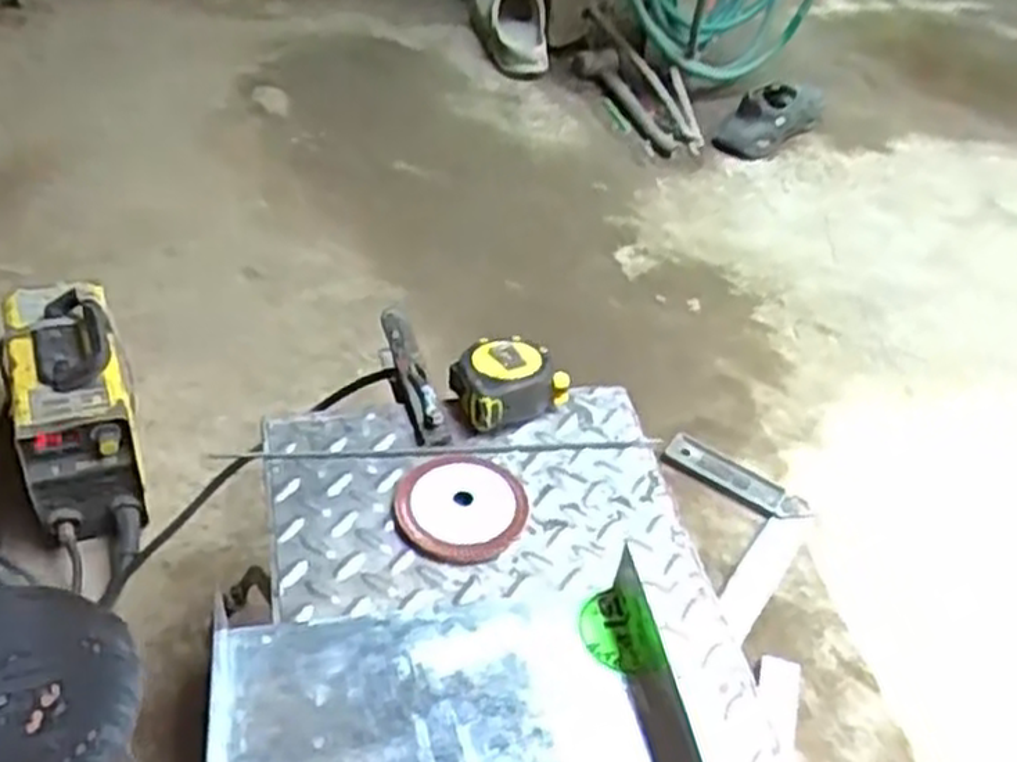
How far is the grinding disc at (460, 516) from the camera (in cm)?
70.9
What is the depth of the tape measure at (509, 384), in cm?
81.7
